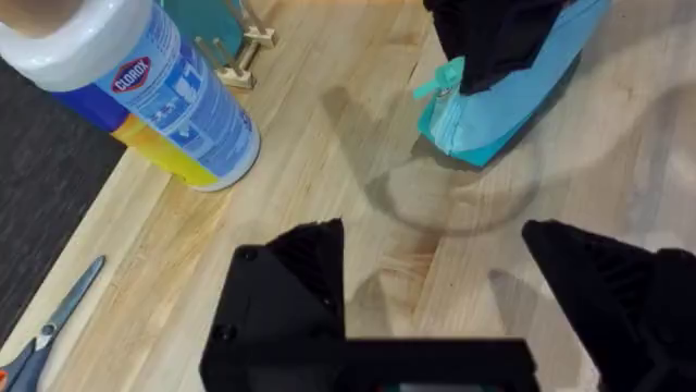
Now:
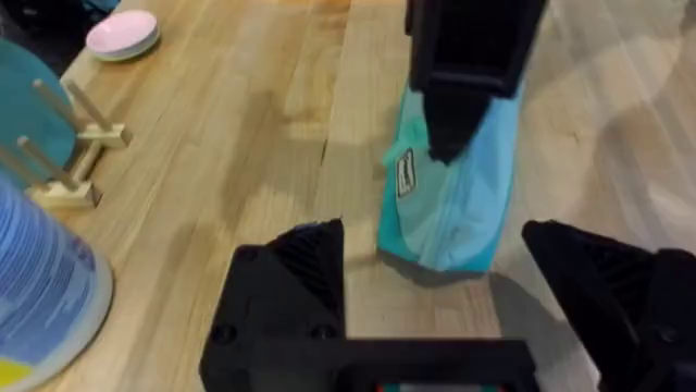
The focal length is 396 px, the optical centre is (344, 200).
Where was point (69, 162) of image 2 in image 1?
[237, 54]
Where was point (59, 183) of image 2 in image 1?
[231, 69]
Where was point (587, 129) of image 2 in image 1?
[646, 87]
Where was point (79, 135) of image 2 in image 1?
[245, 34]
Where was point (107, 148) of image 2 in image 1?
[261, 46]
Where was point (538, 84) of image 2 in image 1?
[622, 36]
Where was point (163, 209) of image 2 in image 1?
[293, 98]
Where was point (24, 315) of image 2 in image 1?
[217, 149]
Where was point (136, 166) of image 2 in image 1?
[279, 62]
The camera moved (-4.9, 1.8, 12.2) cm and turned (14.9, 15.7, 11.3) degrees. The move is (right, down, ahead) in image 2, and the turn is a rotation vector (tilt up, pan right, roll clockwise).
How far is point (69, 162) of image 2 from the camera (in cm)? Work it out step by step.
In image 1: (237, 54)
Lens distortion: small
With the camera's turn undone = (237, 54) rotated by (-14.9, -15.7, -11.3) degrees = (99, 188)
Shift in x = 99 − 69 = 30 px
Pixels from centre = 99 − 344 = -245 px
Depth = (focal length × move right − pixels from centre × move ahead) ÷ shift = (396 × (-4.9) − (-245) × 12.2) ÷ 30 = (-1940.4 − (-2989)) ÷ 30 = 1048.6 ÷ 30 = 35.0 cm
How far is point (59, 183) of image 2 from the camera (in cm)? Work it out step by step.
In image 1: (231, 69)
Lens distortion: small
With the camera's turn undone = (231, 69) rotated by (-14.9, -15.7, -11.3) degrees = (93, 204)
Shift in x = 93 − 59 = 34 px
Pixels from centre = 93 − 344 = -251 px
Depth = (focal length × move right − pixels from centre × move ahead) ÷ shift = (396 × (-4.9) − (-251) × 12.2) ÷ 34 = (-1940.4 − (-3062.2)) ÷ 34 = 1121.8 ÷ 34 = 33.0 cm
